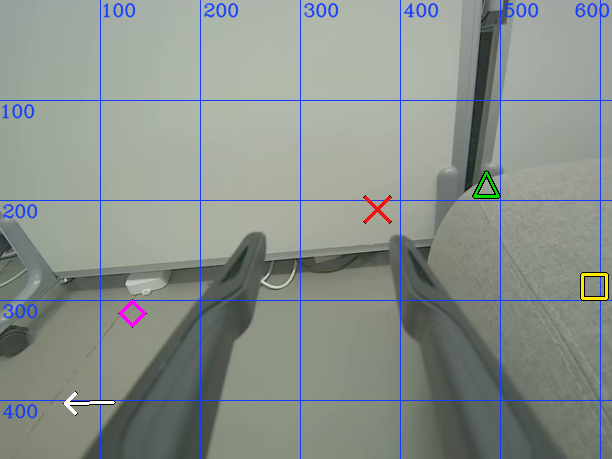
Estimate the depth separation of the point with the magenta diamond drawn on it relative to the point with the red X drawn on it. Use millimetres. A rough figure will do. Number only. 115
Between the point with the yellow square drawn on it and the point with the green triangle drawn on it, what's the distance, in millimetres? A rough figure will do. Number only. 176
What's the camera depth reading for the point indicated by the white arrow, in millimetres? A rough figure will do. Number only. 581
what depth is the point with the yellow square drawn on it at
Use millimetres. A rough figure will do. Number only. 165
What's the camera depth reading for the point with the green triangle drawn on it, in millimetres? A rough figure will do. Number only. 319
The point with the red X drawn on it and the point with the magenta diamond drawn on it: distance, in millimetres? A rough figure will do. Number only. 613
